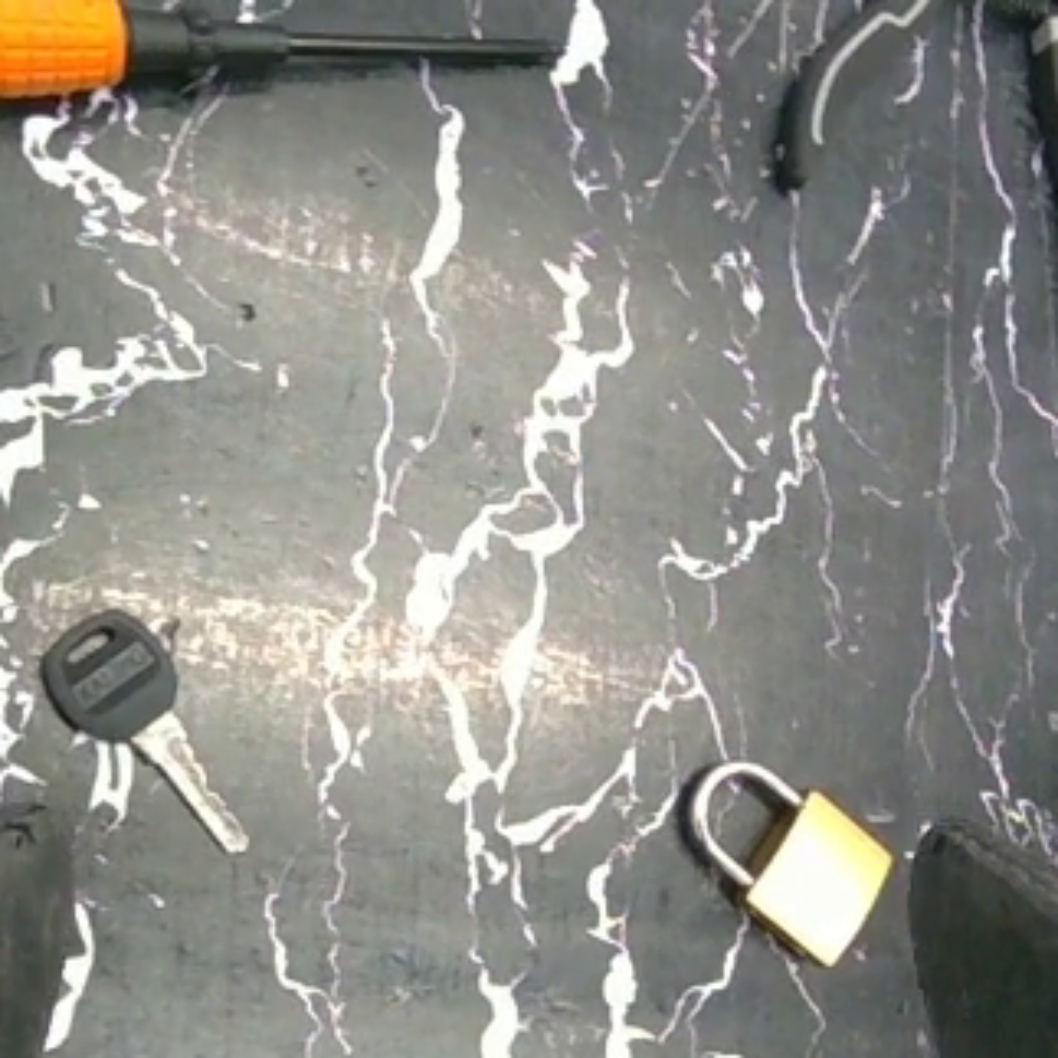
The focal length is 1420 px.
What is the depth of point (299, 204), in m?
0.354
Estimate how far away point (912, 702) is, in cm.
40.5
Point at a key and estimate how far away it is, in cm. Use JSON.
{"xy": [103, 669], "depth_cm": 32.0}
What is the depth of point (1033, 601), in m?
0.425
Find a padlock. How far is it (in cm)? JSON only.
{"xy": [807, 892], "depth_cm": 37.1}
